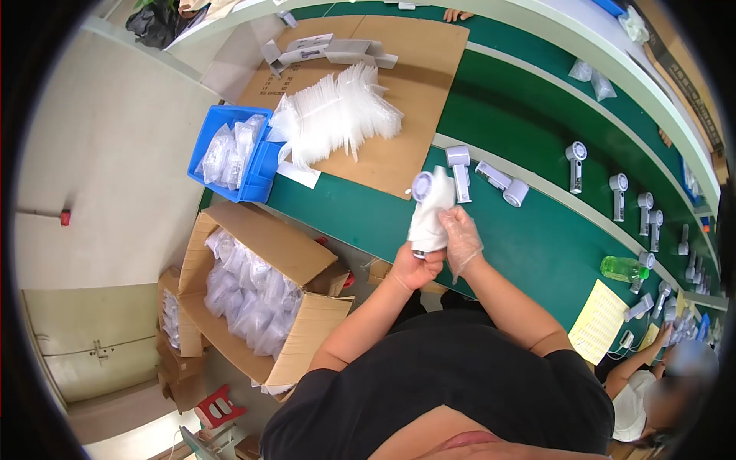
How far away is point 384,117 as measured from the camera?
0.52 meters

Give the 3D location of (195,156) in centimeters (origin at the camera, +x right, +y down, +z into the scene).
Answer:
(-69.5, -30.7, 67.7)

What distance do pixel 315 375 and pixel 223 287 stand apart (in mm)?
677

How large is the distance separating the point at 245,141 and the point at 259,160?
0.08 metres

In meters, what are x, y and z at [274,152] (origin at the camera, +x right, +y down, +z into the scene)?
(-0.320, -0.265, 0.667)

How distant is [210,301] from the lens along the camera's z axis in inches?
29.43

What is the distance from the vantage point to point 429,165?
0.46m

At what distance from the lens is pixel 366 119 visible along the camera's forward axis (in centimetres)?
54.3

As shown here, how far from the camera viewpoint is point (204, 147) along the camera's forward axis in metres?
0.68

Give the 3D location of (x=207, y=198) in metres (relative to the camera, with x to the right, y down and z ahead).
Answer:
(-1.357, -0.305, 1.540)

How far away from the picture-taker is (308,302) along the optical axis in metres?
0.57

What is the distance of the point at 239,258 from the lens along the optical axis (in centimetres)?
75.8

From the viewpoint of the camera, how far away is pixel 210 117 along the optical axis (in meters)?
0.65

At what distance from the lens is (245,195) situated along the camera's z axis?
0.64 meters
